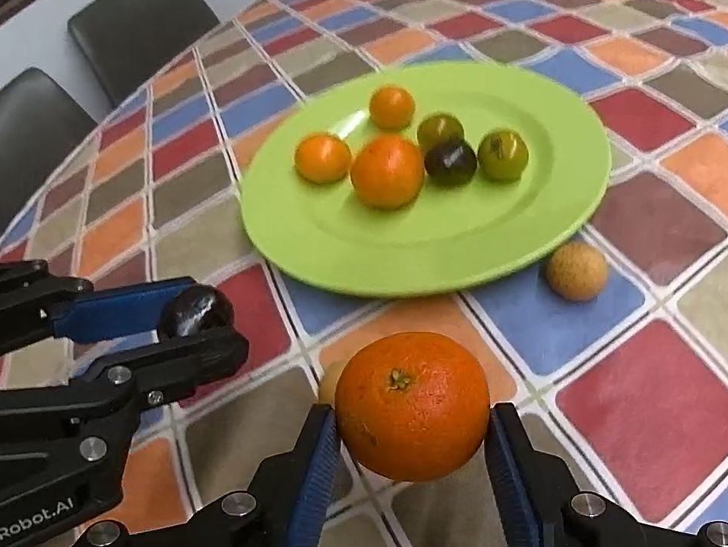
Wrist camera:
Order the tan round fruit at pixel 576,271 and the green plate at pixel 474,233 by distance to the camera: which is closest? tan round fruit
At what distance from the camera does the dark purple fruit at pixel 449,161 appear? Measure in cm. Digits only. 24.7
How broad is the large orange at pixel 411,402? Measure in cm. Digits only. 4.0
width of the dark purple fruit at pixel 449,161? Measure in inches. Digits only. 1.1
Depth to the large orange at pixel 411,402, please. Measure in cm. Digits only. 11.0
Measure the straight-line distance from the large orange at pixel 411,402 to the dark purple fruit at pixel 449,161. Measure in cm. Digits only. 16.8
